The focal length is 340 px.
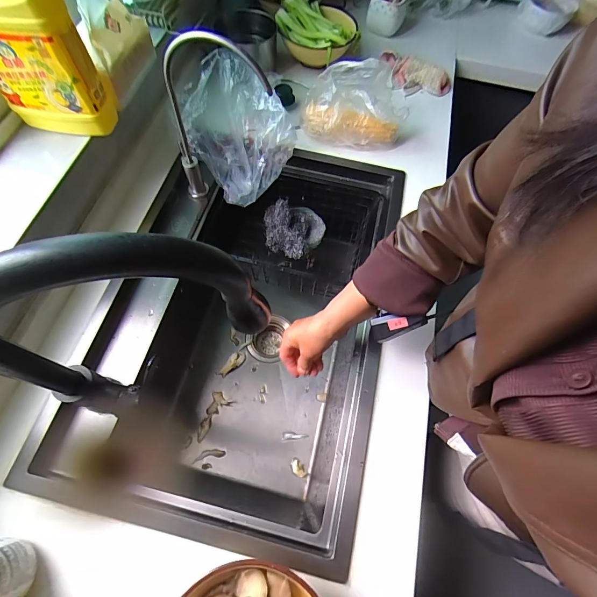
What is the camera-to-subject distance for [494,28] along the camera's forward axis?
34.61 inches

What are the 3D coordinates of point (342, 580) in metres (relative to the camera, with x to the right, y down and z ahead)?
(0.054, 0.341, 0.407)

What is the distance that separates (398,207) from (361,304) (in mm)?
294

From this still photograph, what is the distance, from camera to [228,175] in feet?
2.175

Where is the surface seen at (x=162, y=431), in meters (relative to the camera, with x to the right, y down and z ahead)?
(-0.261, 0.254, 0.643)

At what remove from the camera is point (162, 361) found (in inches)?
26.70

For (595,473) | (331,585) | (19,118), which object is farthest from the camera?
(19,118)

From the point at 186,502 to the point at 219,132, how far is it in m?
0.628

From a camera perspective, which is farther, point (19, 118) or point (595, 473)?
point (19, 118)

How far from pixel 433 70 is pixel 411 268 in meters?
0.629

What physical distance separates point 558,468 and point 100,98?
2.154ft

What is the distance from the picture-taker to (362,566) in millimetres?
414

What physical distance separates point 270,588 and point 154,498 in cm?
19.2

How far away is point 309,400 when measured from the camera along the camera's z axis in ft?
2.278

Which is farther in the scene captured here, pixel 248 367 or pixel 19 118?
pixel 248 367

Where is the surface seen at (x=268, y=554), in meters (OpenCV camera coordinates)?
(-0.038, 0.316, 0.416)

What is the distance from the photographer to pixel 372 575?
1.353 feet

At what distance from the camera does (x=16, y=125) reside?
1.723 ft

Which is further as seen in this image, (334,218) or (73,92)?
(334,218)

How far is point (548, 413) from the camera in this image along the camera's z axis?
0.621 ft

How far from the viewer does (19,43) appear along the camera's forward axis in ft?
1.366

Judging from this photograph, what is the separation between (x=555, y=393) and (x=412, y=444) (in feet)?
1.059

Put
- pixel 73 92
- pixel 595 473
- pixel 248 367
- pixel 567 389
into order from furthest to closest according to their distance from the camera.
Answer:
pixel 248 367
pixel 73 92
pixel 567 389
pixel 595 473
